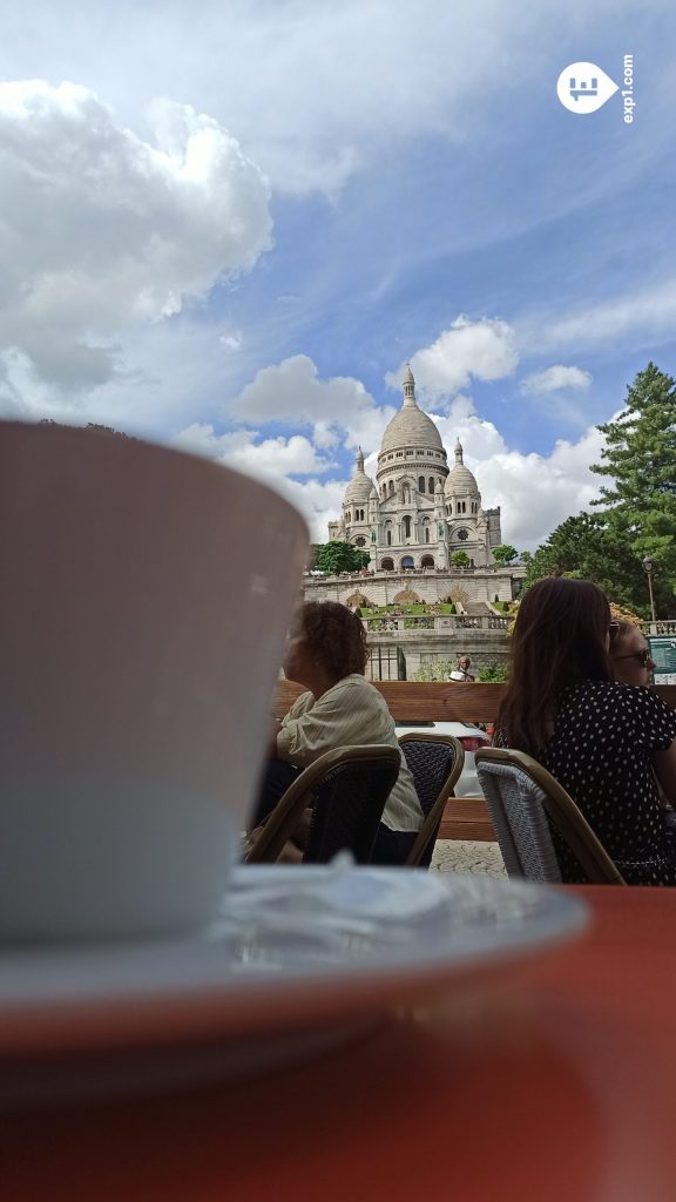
What depth would a depth sensor at the camera report for the wicker bistro chair at <333, 805>? 3.43 m
the spot at <116, 796> further from lens than the white blouse No
Which sits in front relative to the camera, the curly haired woman at <337, 718> or the spot at <22, 492>? The spot at <22, 492>
For this image, is the spot at <169, 460> less than 1 m away from the camera? No
How far is the spot at <26, 714> located from the spot at <116, 796>? 0.28 m
